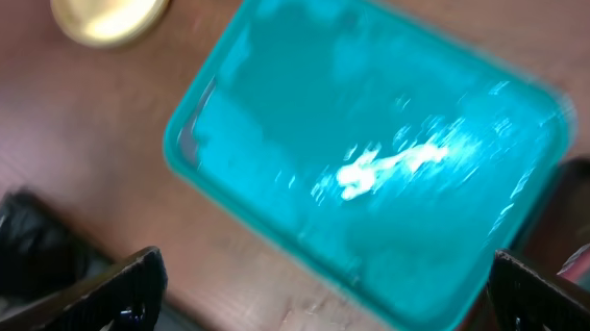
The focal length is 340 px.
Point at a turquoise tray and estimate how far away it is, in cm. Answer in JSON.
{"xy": [375, 145], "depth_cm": 39.2}
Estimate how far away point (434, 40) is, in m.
0.40
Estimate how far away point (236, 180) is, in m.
0.42
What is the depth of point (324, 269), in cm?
38.4
